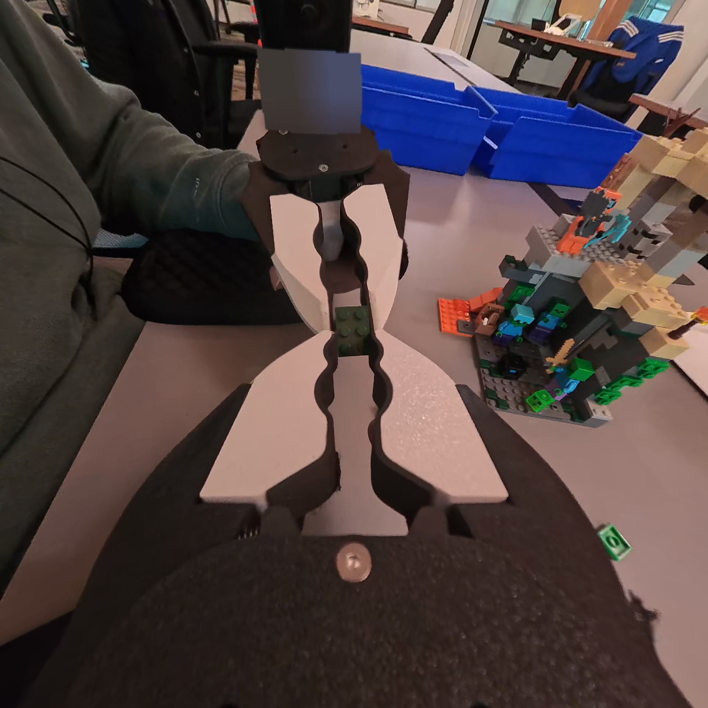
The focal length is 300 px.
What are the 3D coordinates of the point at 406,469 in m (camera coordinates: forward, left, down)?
(0.069, -0.012, 0.027)

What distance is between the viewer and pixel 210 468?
6.9 cm

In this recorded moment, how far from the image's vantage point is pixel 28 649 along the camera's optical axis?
0.120m

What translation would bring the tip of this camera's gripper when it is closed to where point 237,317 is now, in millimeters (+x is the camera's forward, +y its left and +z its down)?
(112, 100, -23)

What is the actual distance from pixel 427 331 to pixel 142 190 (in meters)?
0.312

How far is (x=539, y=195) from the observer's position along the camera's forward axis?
56.7 cm

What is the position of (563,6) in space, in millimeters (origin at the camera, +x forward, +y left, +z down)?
(2279, -1608, -2669)

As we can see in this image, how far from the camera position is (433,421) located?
0.081m

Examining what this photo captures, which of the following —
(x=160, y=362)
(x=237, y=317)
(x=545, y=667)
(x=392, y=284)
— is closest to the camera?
(x=545, y=667)

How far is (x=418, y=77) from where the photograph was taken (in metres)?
0.607

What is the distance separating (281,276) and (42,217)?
0.575 ft

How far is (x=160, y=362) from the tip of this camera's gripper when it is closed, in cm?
17.2

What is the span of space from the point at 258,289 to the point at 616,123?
2.650 feet

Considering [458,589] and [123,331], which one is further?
[123,331]

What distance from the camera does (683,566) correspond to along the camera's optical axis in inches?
7.50

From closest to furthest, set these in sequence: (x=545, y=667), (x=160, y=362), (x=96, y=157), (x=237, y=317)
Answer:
(x=545, y=667), (x=160, y=362), (x=237, y=317), (x=96, y=157)

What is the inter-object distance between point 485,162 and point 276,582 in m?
0.735

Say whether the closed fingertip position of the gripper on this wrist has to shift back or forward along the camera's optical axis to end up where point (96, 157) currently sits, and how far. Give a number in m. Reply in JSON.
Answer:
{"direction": "forward", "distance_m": 0.134}

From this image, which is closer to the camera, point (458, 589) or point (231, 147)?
point (458, 589)

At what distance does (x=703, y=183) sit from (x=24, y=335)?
1.303 feet

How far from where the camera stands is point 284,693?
37mm

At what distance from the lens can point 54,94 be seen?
0.234m

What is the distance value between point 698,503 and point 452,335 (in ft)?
0.713

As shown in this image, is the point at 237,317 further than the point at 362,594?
Yes

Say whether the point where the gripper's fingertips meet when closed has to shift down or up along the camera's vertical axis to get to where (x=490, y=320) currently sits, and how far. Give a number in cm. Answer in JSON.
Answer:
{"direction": "up", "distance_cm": 2.2}

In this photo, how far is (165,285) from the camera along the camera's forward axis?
0.253 metres

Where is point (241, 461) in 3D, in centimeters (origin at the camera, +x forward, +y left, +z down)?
(7.0, 2.7, 2.5)
